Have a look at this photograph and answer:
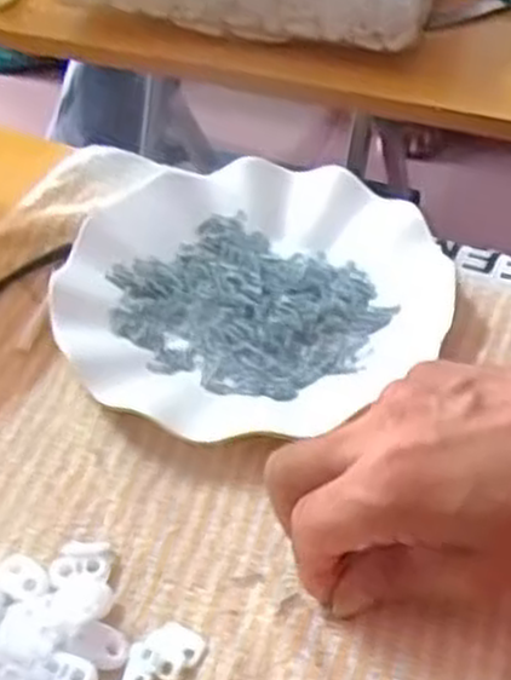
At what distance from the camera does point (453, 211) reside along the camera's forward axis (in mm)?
1435

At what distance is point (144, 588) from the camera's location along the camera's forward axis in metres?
0.371

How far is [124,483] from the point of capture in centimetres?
40.4

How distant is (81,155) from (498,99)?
268mm

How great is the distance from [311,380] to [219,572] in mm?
102

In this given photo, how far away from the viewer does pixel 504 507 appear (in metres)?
0.302

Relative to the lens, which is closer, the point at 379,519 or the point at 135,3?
the point at 379,519

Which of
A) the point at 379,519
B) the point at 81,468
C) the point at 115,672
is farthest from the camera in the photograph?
the point at 81,468

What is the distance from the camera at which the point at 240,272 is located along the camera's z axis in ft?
1.569

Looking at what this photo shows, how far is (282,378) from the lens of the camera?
429 mm

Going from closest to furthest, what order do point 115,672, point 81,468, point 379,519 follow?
point 379,519 < point 115,672 < point 81,468

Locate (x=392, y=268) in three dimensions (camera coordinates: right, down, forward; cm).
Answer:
(6.7, -3.5, 47.1)

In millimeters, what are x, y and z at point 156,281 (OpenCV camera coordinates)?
(-48, -28, 476)

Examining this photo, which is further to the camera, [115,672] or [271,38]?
[271,38]

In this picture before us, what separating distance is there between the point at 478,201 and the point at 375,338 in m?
1.037

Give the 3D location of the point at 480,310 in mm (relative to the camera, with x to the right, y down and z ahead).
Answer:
(110, -14, 469)

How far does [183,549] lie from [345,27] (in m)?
0.383

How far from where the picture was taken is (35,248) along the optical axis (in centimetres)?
51.2

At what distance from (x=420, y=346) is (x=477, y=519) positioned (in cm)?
14.1

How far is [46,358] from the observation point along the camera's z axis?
45.4cm

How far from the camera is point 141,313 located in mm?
462

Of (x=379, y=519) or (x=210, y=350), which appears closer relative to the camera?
(x=379, y=519)

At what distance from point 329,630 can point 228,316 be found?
0.543ft
